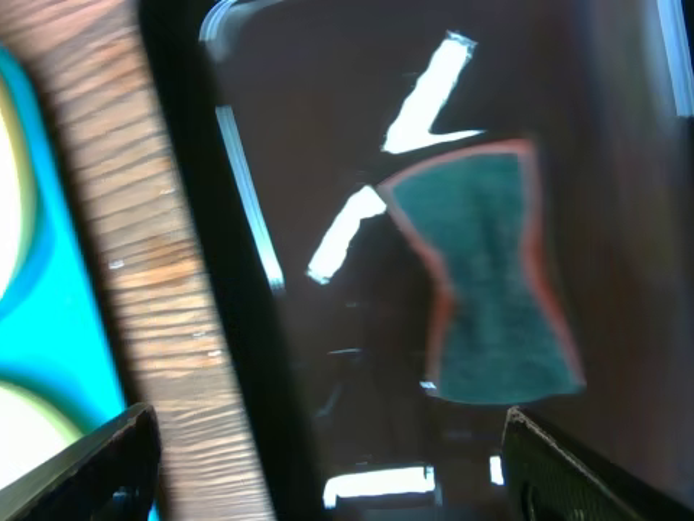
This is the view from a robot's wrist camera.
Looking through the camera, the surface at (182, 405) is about 0.232 m away.
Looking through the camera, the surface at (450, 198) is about 0.162 m away.
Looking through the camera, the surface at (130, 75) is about 0.206 m away.
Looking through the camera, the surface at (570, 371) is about 0.169 m away.
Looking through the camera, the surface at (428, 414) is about 0.206 m away.
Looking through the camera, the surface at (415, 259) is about 0.195 m away.
